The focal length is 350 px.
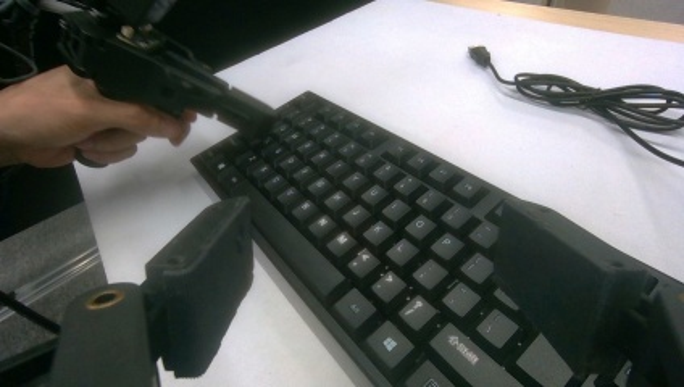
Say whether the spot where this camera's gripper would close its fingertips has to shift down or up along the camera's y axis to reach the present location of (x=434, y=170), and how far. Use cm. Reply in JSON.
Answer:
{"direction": "up", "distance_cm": 2.1}

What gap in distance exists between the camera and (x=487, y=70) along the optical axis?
34.6 cm

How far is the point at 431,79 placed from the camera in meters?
0.35

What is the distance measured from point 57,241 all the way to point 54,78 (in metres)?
1.29

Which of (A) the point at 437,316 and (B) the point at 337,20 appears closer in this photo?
(A) the point at 437,316

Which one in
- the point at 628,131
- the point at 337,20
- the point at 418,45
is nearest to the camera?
the point at 628,131

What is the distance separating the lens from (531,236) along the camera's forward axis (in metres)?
0.08

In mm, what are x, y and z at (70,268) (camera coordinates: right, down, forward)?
(-871, 241, 1117)

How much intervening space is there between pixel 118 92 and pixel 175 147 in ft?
0.39

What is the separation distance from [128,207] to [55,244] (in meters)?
1.24

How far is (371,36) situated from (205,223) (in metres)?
0.43

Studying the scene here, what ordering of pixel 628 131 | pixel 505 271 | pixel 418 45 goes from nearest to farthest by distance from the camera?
pixel 505 271
pixel 628 131
pixel 418 45

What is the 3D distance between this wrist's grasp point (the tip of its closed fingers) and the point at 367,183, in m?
0.12

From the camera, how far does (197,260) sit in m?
0.07

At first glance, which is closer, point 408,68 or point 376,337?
point 376,337

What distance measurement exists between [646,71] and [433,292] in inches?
11.65

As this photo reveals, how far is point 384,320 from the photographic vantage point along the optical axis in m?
0.17

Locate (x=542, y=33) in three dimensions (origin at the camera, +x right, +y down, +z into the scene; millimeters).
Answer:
(221, -176, 382)

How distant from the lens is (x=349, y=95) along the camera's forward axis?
1.168ft

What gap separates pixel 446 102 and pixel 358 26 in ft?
0.77

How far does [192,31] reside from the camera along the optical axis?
47.0 centimetres

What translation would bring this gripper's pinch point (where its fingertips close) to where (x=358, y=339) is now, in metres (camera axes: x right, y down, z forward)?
(-0.001, 0.061, 0.049)

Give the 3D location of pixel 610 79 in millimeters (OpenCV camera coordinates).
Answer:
(232, -98, 300)

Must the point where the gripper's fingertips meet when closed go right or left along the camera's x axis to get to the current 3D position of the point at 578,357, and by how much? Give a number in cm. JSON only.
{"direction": "right", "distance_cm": 3.9}

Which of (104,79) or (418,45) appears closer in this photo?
(104,79)

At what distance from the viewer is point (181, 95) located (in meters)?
0.23

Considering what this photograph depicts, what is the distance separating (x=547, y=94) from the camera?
28.5cm
